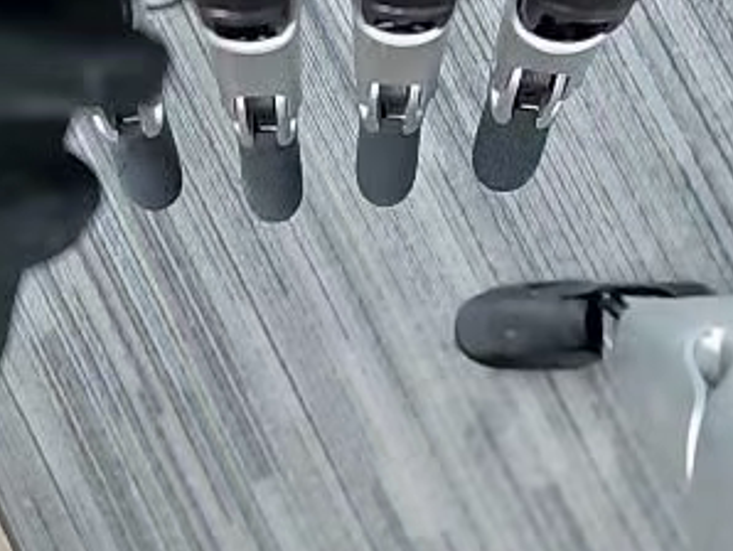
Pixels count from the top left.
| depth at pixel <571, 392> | 60.2 cm |
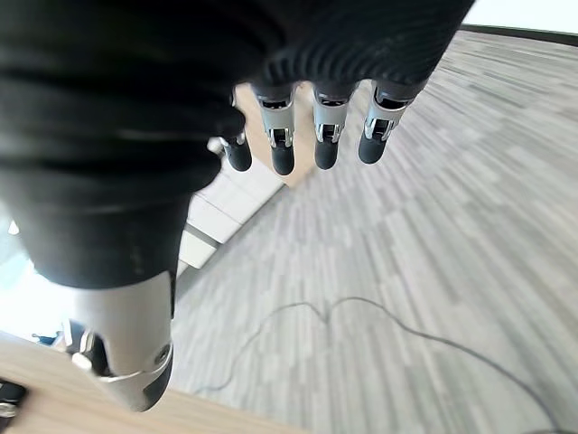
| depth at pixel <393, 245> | 105.8 cm |
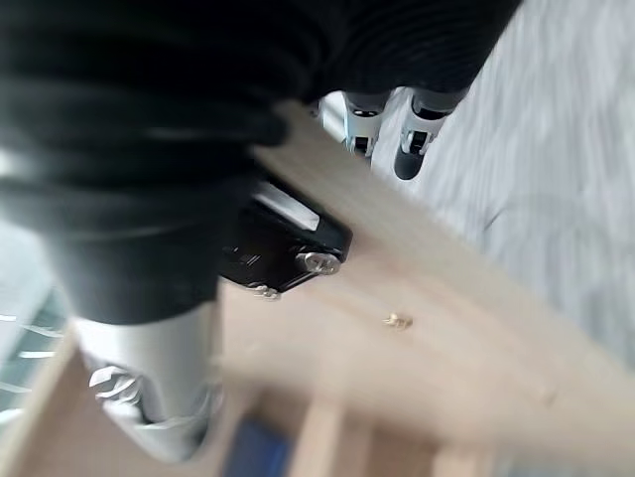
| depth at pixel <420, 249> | 11.2 cm |
